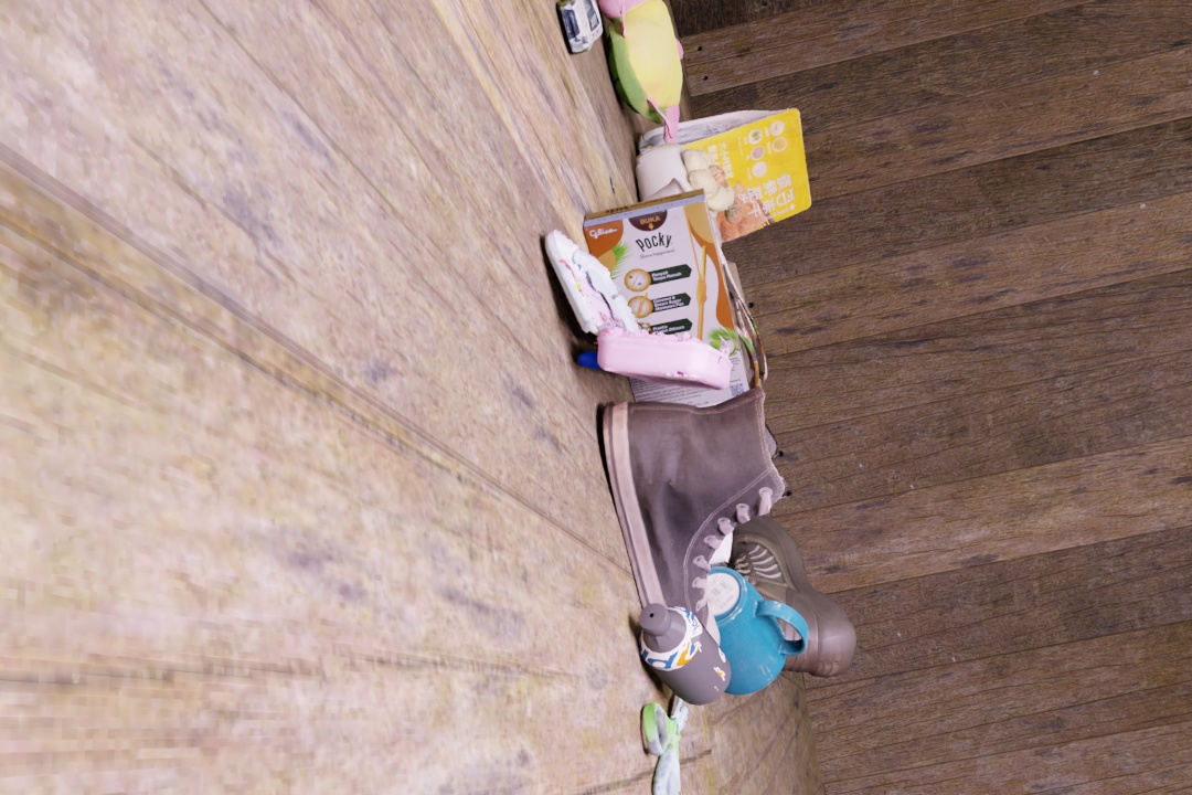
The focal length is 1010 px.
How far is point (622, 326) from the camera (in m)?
0.70
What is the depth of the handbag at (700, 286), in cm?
98.9
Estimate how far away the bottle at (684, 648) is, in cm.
70.7
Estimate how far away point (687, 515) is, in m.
0.71
